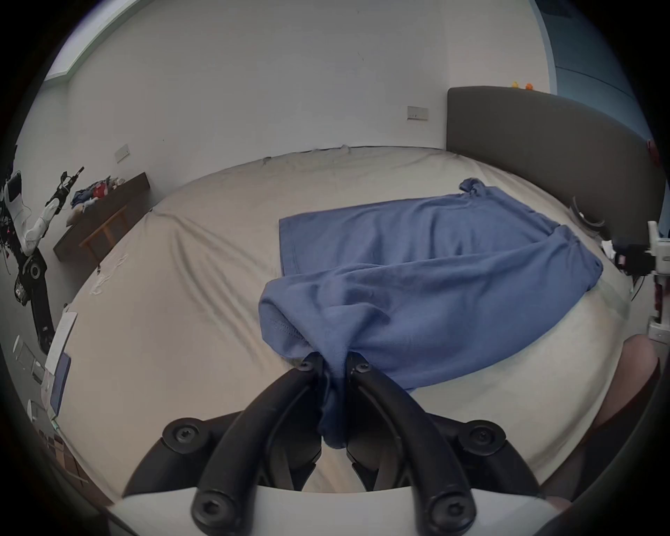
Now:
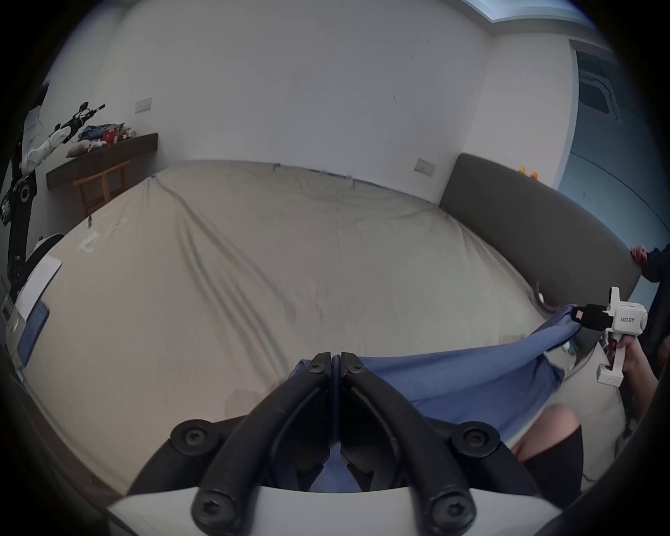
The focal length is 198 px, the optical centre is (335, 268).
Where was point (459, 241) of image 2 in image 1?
[478, 174]
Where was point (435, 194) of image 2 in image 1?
[438, 139]
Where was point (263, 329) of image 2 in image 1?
[252, 316]
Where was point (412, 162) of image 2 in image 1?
[402, 112]
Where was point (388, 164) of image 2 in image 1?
[379, 121]
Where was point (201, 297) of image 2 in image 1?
[188, 299]
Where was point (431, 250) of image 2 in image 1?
[451, 186]
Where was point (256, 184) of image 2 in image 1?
[246, 179]
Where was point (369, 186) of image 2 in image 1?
[367, 148]
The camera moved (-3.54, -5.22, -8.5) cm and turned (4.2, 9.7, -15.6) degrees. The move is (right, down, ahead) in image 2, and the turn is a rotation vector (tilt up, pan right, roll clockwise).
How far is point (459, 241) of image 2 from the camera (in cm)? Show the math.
Match in image 1: (478, 174)
Lens distortion: too large to triangulate
Depth ≈ 83.2 cm
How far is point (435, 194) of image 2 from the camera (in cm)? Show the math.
Match in image 1: (438, 139)
Lens distortion: too large to triangulate
Depth ≈ 142.1 cm
